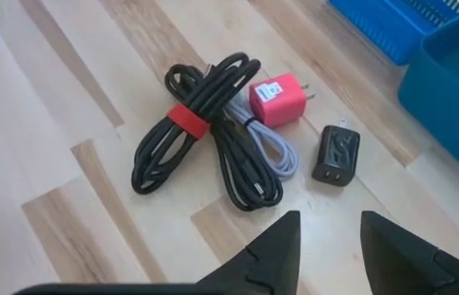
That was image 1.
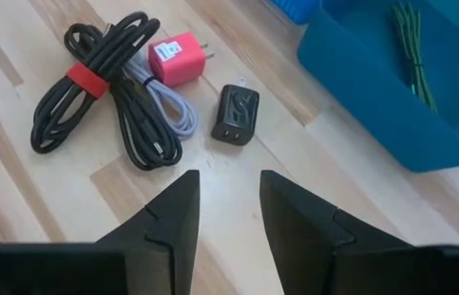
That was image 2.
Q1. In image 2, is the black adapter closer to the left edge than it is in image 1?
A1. yes

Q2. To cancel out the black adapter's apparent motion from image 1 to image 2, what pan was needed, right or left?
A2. left

